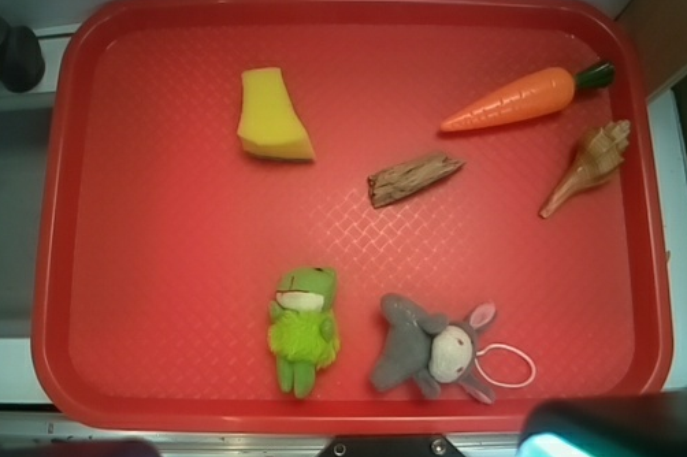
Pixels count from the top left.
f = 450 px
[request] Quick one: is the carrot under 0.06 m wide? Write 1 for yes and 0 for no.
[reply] 1
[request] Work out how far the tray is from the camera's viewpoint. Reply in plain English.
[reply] About 0.287 m from the camera.
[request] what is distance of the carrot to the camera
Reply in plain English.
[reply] Estimated at 0.294 m.
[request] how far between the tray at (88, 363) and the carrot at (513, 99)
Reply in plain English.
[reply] About 0.329 m.
